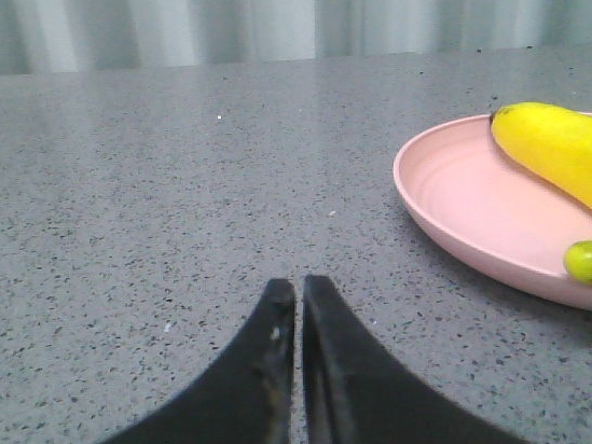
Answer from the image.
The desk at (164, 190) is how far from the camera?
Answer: 34.8 cm.
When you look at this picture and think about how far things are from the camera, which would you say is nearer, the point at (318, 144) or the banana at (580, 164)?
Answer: The banana at (580, 164).
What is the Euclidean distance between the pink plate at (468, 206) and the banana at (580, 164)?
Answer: 6.0 cm.
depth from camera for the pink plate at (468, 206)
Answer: 30.5 cm.
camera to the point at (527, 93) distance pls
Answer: 49.9 cm.
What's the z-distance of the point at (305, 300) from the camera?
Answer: 10.2 cm.
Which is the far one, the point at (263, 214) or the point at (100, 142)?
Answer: The point at (100, 142).
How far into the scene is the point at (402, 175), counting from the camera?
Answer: 30.3 cm.
